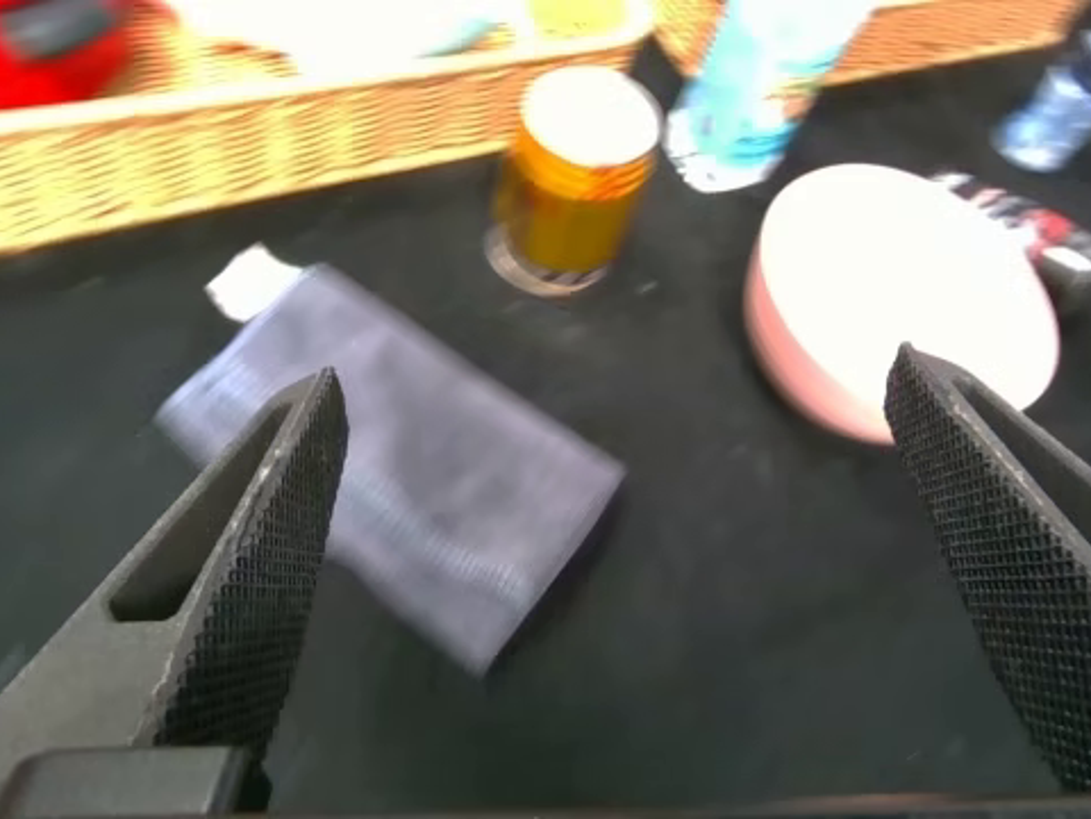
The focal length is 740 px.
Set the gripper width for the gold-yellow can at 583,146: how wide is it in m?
about 0.062 meters

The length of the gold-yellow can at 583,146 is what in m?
about 0.109 meters

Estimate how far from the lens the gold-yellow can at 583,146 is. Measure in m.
about 0.313 meters

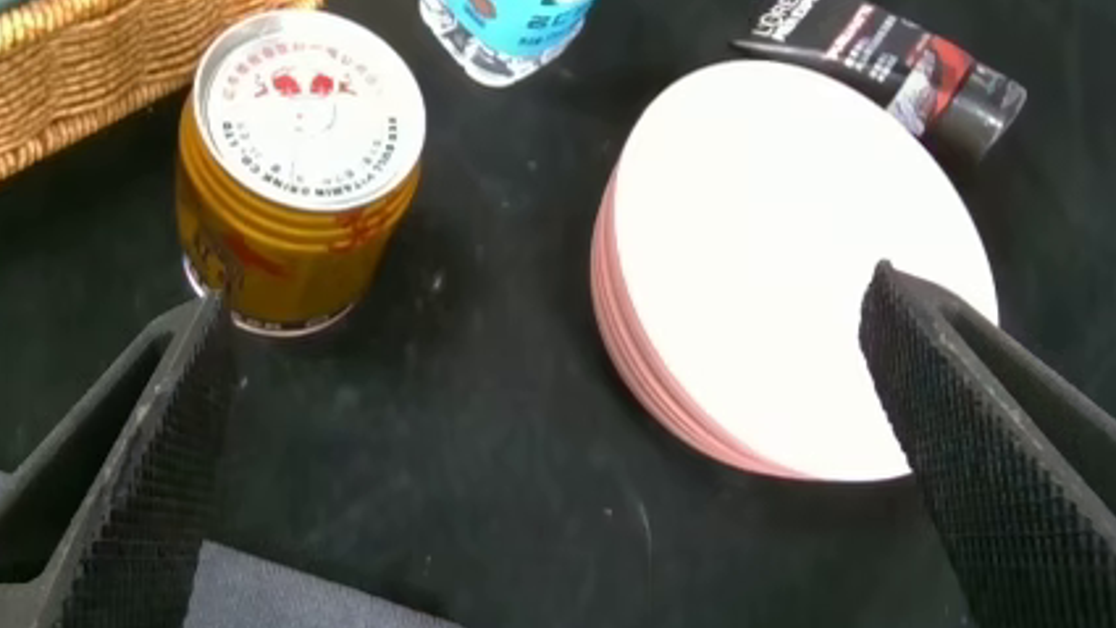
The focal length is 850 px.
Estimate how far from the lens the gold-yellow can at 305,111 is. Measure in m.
about 0.216 meters

